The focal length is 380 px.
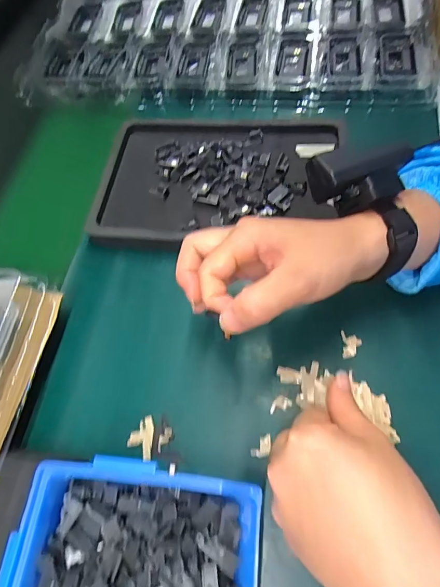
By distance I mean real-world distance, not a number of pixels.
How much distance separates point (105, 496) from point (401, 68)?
0.501 metres

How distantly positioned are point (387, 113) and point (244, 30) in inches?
8.39

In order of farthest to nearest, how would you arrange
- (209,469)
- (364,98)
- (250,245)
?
(364,98), (209,469), (250,245)

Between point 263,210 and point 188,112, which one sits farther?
point 188,112

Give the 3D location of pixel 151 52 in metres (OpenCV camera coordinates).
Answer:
(-0.088, -0.309, 0.465)

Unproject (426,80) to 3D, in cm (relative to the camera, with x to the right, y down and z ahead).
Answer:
(23.0, -23.8, 39.9)

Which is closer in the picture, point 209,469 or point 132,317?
point 209,469

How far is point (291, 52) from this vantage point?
443mm

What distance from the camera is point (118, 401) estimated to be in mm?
324

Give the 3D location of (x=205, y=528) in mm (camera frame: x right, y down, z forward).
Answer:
(-9, 146, 259)

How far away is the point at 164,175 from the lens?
38.8 centimetres

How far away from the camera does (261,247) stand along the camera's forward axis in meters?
0.230

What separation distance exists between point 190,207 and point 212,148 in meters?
0.064

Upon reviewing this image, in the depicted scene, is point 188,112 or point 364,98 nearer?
point 364,98

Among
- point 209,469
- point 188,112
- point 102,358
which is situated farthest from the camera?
point 188,112

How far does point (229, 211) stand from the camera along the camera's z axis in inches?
13.90

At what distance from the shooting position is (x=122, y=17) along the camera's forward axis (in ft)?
1.636

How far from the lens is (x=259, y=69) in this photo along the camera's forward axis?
17.03 inches

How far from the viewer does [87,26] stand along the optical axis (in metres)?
0.500

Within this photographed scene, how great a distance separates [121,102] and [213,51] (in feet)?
0.436

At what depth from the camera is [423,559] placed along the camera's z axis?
0.171 m

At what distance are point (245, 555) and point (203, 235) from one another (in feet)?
0.641
